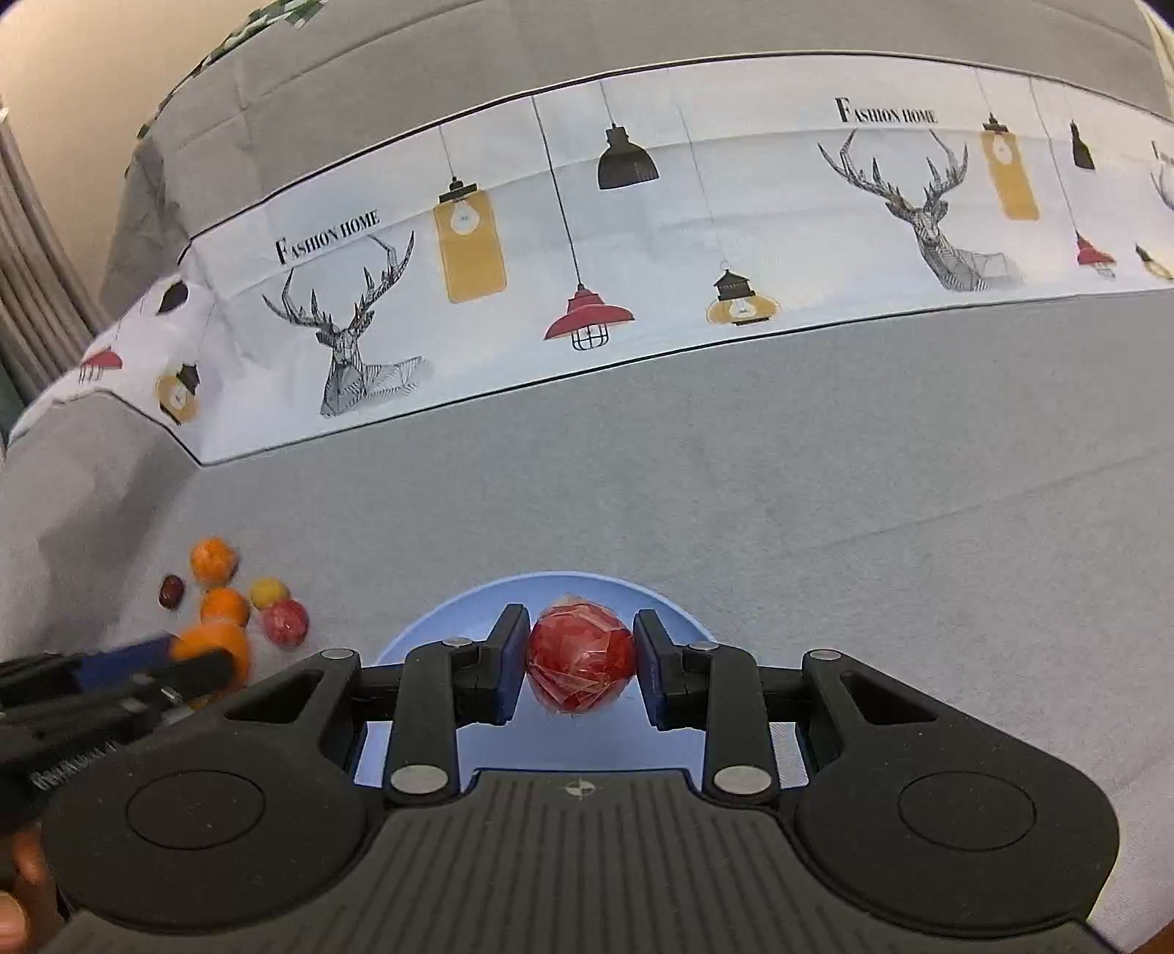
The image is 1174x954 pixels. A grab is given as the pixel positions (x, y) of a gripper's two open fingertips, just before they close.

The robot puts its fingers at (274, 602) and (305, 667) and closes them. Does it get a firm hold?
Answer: No

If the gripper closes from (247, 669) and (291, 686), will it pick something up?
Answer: No

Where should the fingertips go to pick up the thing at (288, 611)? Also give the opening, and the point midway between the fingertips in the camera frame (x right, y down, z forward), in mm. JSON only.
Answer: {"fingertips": [[269, 660], [317, 599]], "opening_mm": 54, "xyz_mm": [-189, 89, 317]}

